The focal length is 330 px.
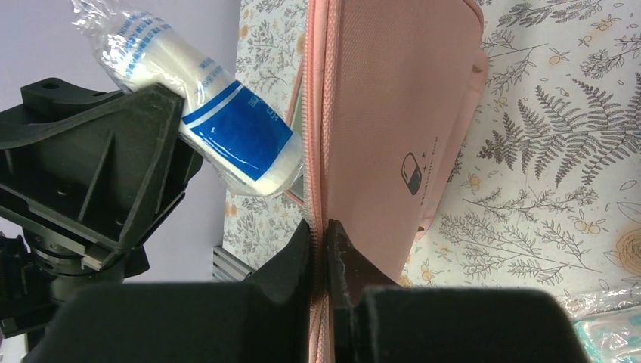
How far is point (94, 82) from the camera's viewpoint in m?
0.609

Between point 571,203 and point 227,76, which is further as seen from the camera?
point 571,203

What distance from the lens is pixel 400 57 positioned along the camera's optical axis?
15.8 centimetres

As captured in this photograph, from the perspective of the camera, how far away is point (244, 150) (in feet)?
0.451

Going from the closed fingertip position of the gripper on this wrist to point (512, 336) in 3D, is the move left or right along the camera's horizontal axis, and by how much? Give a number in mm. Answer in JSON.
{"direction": "right", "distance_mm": 18}

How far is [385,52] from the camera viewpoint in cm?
14.7

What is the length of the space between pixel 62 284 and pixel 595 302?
0.432 metres

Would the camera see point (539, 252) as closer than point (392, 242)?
No

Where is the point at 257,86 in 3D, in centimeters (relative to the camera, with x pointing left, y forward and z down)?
(14.0, 69.1, -20.9)

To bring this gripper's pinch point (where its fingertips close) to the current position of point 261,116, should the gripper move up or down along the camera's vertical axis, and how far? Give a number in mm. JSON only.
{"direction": "up", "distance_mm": 48}

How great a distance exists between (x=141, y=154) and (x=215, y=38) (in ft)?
2.318

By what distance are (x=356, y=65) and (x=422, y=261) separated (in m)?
0.343

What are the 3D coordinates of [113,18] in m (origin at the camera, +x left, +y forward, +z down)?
(0.077, 0.118, -0.061)

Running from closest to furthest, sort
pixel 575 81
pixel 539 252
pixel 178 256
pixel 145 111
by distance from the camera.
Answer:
pixel 145 111 → pixel 575 81 → pixel 539 252 → pixel 178 256

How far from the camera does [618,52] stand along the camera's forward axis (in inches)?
11.07

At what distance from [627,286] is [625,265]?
1.7 cm

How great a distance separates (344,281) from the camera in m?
0.079

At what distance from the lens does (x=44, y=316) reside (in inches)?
9.12

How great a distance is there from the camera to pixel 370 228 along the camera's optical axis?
17.7 centimetres

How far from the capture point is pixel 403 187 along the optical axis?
0.201 m

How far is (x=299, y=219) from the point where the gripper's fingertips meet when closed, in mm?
452

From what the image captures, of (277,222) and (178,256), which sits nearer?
(277,222)

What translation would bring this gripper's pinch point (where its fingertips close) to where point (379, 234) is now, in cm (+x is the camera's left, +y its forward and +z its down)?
(-3.3, 4.0, 1.0)

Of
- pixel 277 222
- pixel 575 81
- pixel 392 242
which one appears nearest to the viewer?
pixel 392 242

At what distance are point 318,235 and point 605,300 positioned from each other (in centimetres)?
31.7

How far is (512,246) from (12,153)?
40.2 cm

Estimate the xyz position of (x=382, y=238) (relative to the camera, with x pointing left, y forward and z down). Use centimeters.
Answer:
(-3.5, 19.4, 3.2)
